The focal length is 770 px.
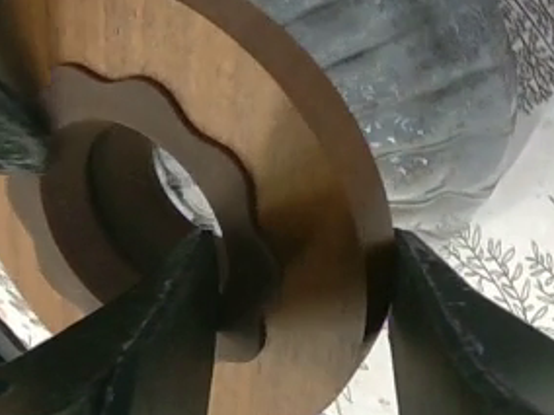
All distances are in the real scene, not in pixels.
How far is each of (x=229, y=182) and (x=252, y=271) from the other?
0.058 ft

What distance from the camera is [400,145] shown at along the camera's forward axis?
191 mm

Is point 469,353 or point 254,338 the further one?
point 254,338

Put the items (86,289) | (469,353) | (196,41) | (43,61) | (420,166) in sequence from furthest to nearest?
(420,166)
(86,289)
(43,61)
(196,41)
(469,353)

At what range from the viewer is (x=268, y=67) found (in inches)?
4.60

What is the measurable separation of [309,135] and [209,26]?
0.075 ft

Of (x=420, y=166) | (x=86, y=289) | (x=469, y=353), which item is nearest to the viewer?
(x=469, y=353)

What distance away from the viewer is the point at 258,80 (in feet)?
0.39

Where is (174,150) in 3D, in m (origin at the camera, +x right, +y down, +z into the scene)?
(-0.017, -0.010, 0.131)

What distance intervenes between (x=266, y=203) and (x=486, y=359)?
0.05 meters

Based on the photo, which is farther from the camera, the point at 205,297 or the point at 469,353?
the point at 205,297

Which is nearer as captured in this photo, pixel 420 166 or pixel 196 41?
pixel 196 41

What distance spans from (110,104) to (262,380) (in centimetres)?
5.9

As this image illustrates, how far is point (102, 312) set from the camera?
0.10m

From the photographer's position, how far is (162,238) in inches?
6.94

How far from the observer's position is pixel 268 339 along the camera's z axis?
0.14 metres

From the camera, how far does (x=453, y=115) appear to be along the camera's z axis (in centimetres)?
19.8

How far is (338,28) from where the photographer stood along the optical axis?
0.18 metres

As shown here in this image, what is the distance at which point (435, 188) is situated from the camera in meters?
0.21

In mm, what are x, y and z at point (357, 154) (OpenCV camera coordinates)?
(13, -9, 124)

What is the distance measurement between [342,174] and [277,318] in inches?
1.28

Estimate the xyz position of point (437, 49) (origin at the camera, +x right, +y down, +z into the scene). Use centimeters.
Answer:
(4.2, -4.1, 19.5)

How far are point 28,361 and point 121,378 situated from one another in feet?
0.04
